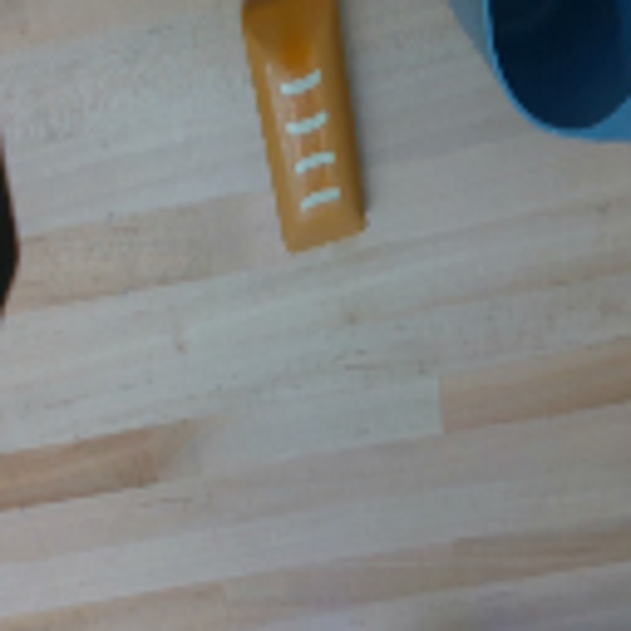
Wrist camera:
> How far does the spot at (32, 317) lie from the point of view of this shot, in metres?
0.379 meters
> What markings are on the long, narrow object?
It has four short, pale stripes in a row along its length.
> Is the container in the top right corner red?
No, the container in the top right corner is blue.
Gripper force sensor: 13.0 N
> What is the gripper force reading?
The gripper force sensor reads 13.0 N.
> I'd like to know the distance between the cup at pixel (574, 61) and the small orange block at pixel (308, 125). Use metres.
0.124 meters
> Of the cup at pixel (574, 61) and the small orange block at pixel (308, 125), which has the smaller depth?
the cup
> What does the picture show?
A wooden surface seen from above, with an orange-brown block-like object near the top, part of a blue cup-like container in the top right corner and something dark at the left edge.
